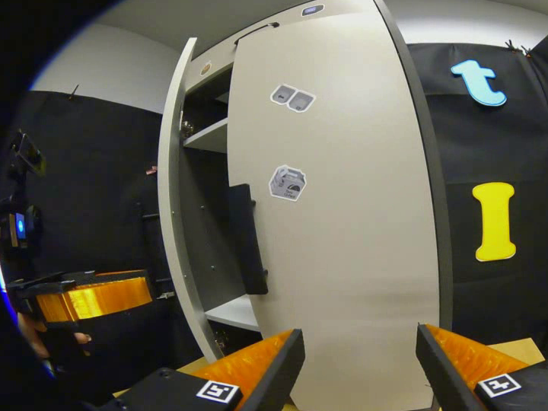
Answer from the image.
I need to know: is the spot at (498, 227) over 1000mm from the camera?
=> No.
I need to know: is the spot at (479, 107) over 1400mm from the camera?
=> No.
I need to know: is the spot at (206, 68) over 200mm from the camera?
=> Yes.
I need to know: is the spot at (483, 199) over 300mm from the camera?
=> Yes.
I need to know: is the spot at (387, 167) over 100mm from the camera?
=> Yes.
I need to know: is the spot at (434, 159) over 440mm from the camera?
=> No.
